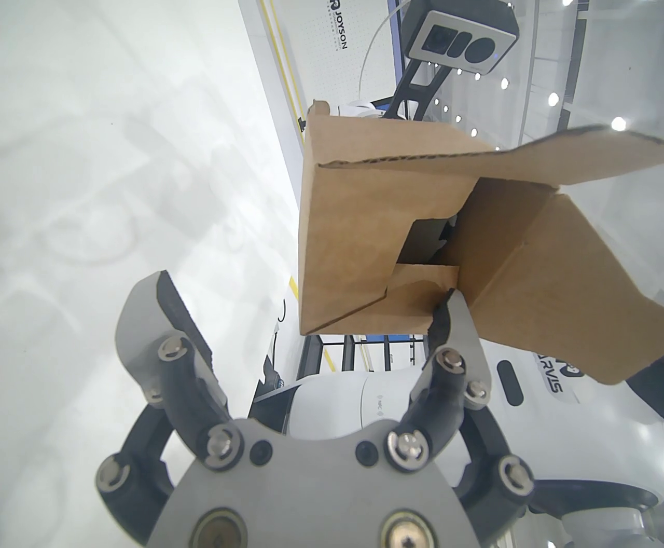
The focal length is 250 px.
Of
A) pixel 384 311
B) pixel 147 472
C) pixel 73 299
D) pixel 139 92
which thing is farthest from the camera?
pixel 139 92

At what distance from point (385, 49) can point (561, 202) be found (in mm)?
2993

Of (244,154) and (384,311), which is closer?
(384,311)

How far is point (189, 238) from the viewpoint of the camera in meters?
0.306

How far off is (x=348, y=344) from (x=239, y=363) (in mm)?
1891

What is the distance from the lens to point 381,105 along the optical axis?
2.462 meters

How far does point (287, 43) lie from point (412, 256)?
3141mm

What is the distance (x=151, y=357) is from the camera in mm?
74

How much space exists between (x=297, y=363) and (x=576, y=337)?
2.186 m

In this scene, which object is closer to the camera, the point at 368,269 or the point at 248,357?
the point at 368,269

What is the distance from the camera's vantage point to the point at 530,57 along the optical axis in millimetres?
3403

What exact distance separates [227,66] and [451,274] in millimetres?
510

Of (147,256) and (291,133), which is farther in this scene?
(291,133)

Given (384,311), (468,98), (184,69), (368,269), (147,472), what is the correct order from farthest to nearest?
(468,98), (184,69), (384,311), (368,269), (147,472)

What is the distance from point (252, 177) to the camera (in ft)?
1.546

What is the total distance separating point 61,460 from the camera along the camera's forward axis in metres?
0.155

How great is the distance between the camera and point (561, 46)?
2.898 m

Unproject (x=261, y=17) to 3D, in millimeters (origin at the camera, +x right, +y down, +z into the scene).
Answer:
(-501, -2340, 2066)

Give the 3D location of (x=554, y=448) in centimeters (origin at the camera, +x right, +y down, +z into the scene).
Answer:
(29.9, 21.3, 28.2)

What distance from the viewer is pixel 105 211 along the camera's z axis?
0.680ft

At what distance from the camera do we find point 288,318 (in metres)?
2.074

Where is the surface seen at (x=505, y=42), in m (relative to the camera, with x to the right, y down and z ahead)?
(0.119, -0.148, 0.140)
